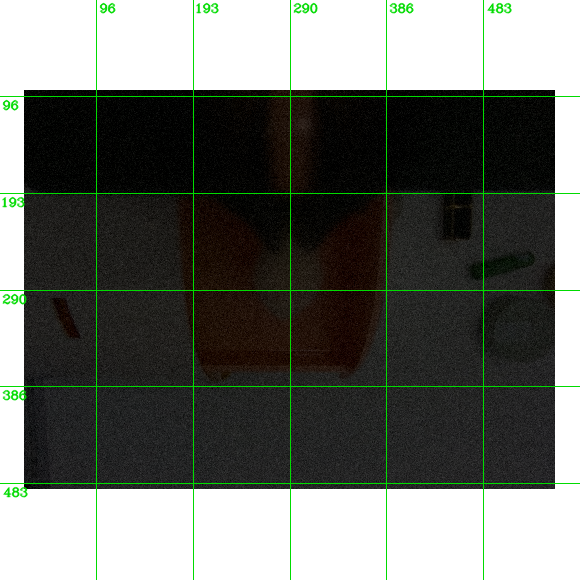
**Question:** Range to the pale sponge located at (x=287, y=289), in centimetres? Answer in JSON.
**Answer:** {"value_cm": 15.7}

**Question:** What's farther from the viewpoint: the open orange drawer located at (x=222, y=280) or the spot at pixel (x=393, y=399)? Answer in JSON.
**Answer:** {"value": "spot at pixel (x=393, y=399)"}

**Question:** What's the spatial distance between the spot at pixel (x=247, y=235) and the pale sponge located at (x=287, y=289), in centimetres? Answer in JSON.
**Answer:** {"value_cm": 5.7}

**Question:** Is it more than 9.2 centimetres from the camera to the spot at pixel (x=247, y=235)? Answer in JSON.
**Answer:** {"value": true}

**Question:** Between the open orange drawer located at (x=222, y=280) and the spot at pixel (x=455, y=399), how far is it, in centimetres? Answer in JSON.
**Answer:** {"value_cm": 34.8}

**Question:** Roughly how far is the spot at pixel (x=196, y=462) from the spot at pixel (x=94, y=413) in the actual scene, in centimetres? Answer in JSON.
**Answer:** {"value_cm": 14.0}

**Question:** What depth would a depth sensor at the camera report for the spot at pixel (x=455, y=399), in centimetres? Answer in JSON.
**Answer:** {"value_cm": 40.4}

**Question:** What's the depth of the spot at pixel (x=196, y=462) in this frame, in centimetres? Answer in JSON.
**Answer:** {"value_cm": 40.7}

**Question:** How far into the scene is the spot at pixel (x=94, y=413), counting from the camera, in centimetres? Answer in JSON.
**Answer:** {"value_cm": 39.8}

